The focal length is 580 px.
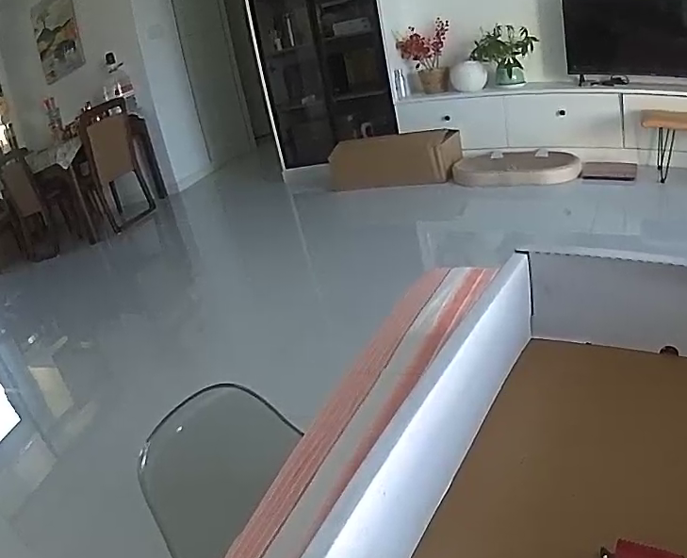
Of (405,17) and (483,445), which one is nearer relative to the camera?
(483,445)

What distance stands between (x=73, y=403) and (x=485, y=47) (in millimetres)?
2480

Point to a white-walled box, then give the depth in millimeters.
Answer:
[387,448], 327 millimeters

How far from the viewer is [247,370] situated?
1.79 metres

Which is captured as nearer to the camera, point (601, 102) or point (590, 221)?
point (590, 221)

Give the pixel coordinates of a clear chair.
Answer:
[209,448]

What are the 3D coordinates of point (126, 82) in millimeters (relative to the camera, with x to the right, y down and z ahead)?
(-1636, -1507, 3927)

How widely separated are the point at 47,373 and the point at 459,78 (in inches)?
93.58

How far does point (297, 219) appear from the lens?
2906 millimetres

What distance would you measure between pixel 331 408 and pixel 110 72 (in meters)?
4.23

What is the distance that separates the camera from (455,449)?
40.3cm

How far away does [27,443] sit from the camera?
6.064ft

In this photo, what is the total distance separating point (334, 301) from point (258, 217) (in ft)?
4.04

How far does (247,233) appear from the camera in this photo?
2.92 metres

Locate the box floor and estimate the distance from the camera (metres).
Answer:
[653,430], 0.390 metres

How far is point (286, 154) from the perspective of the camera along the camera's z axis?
349.1cm

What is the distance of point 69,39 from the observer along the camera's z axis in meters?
3.97

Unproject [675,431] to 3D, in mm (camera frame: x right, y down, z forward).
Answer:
(253, 110, 382)

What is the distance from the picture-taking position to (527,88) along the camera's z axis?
2.73 metres

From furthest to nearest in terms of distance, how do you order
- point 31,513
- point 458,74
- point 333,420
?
point 458,74, point 31,513, point 333,420
